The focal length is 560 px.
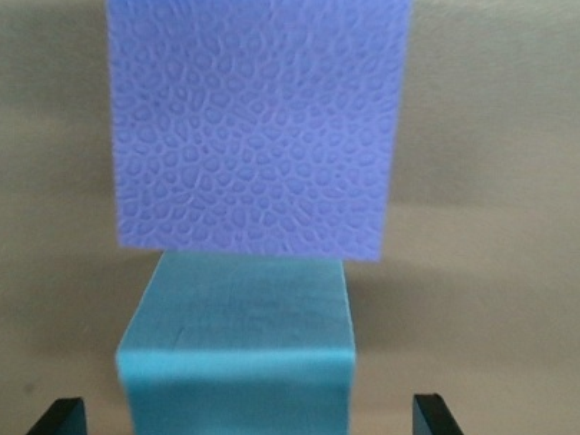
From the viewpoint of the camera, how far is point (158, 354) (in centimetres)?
13.4

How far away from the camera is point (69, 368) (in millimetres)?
214

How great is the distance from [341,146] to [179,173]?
3.6 centimetres

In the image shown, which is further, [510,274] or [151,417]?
[510,274]

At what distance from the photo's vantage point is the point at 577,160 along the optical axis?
0.181m

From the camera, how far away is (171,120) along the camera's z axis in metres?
0.117

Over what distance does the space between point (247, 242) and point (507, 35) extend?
0.346ft

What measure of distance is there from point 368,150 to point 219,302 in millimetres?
63

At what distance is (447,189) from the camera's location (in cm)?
18.6

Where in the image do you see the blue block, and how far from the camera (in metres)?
(241, 398), 0.137 metres

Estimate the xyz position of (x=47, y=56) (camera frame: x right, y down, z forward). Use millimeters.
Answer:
(-75, -50, 170)

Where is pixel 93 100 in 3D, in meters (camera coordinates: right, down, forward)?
(-0.063, -0.037, 0.175)

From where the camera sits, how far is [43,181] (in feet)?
0.610

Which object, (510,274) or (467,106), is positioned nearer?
(467,106)

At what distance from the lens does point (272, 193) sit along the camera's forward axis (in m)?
0.122

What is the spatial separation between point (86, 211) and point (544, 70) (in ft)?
0.513

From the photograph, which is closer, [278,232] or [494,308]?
[278,232]

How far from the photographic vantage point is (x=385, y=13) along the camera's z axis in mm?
108
